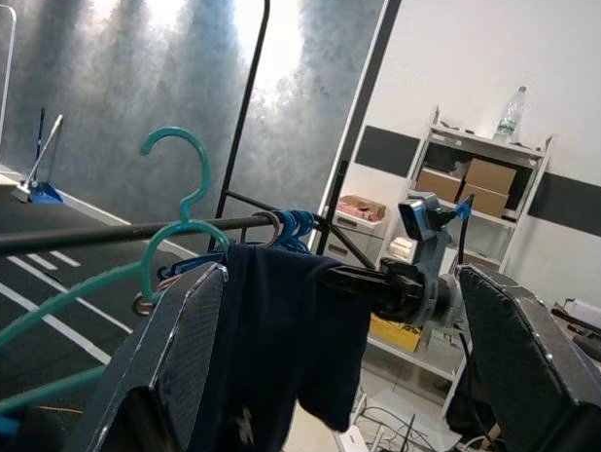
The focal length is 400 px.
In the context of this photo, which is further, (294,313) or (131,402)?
(294,313)

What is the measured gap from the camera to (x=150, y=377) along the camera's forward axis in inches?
2.57

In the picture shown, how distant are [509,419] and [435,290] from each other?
12.02 inches

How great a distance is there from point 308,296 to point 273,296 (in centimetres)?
3.5

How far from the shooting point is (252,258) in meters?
0.381

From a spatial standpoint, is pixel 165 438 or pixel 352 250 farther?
pixel 352 250

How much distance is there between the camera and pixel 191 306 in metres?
0.084

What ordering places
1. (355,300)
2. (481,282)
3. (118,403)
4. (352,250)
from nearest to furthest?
(118,403)
(481,282)
(355,300)
(352,250)

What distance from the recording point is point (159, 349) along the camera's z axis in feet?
0.232

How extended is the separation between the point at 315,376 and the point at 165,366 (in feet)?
1.215

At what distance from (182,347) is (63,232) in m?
0.290

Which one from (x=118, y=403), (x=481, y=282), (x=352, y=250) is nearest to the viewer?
(x=118, y=403)

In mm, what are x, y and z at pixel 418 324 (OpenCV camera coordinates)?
(116, 97, 382)

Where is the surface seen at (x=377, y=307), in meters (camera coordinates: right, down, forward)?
(0.076, 0.080, 0.384)

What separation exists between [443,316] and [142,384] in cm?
35.9

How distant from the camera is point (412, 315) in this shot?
0.371 meters

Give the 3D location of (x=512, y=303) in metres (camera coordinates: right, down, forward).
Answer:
(0.046, 0.017, 0.083)

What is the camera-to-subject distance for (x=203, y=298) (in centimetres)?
9.1

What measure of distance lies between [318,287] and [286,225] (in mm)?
266

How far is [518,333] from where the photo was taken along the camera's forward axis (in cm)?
7.7

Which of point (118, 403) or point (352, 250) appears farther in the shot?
point (352, 250)

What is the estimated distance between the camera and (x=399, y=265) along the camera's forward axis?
385 mm

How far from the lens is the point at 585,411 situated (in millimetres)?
62
